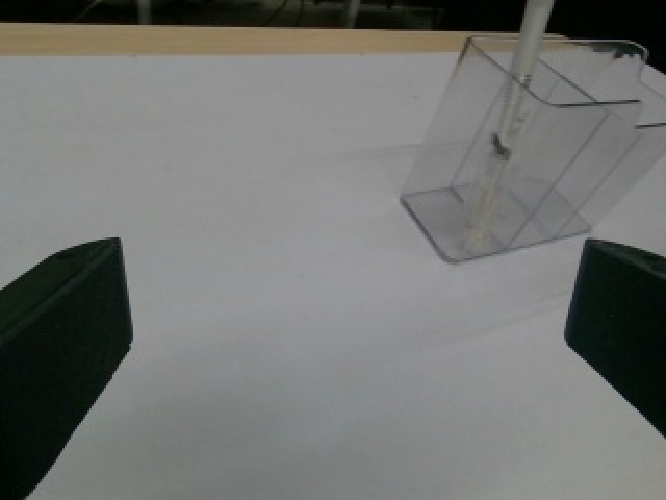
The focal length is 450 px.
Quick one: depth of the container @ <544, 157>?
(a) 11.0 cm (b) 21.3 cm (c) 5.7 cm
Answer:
b
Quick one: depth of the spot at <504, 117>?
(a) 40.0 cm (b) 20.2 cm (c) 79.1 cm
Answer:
b
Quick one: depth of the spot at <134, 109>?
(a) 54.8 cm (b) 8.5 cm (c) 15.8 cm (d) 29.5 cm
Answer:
d
